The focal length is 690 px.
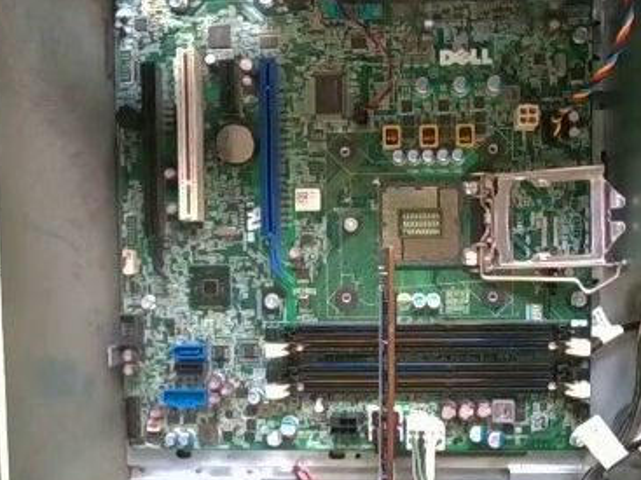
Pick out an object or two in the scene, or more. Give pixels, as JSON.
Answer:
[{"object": "ram", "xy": [388, 412]}]

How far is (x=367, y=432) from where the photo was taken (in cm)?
35.2

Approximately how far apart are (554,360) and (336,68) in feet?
0.605

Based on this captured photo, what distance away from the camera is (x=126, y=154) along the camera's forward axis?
371 mm

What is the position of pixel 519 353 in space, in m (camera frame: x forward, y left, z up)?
(0.342, -0.100, -0.057)

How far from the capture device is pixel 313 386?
0.351m

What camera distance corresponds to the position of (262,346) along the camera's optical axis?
0.360 m

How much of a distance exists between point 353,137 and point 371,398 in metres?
0.135

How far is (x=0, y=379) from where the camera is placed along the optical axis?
218 mm

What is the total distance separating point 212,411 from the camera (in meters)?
0.361

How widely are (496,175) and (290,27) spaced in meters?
0.129

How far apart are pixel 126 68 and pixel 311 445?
0.722 feet

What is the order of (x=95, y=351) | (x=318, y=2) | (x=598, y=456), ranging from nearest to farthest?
(x=598, y=456), (x=95, y=351), (x=318, y=2)

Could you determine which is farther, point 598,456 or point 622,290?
point 622,290

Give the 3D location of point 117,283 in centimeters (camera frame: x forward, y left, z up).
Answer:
(37.0, 10.8, -2.4)

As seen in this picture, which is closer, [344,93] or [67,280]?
[67,280]

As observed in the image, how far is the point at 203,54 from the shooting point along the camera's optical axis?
1.212ft

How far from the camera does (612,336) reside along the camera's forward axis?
1.121ft
